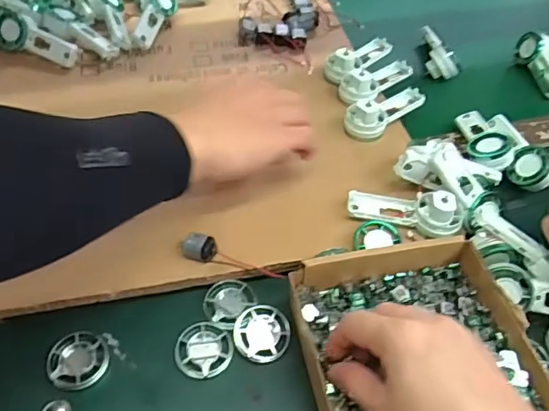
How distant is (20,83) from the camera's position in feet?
1.75

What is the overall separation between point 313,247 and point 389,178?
3.94 inches

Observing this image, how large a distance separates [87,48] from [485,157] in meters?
0.43

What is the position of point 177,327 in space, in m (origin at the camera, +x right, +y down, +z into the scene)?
(-0.072, 0.091, 0.379)

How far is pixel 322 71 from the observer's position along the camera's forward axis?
567 millimetres

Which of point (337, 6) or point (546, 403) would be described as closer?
point (546, 403)

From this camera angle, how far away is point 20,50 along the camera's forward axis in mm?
562

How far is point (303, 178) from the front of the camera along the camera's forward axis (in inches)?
18.01

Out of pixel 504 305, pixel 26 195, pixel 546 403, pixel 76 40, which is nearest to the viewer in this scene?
pixel 26 195

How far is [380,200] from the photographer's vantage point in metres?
0.44

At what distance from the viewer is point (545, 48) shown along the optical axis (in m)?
0.60

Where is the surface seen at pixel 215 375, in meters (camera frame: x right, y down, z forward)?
(-0.041, 0.119, 0.358)

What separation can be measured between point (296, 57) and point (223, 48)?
0.09 meters

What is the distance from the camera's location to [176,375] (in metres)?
0.36

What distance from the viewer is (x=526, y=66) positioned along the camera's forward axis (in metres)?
0.62

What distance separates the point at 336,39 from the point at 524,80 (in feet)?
0.79

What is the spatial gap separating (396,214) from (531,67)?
0.32 m

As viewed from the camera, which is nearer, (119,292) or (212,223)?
(119,292)

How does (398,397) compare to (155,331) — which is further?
(155,331)

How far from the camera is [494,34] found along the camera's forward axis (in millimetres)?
659

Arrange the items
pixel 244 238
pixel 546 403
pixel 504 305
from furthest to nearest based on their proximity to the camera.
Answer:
pixel 244 238
pixel 504 305
pixel 546 403

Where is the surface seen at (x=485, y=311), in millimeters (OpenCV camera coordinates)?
(152, 76, 368)

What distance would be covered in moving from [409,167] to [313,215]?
0.09m
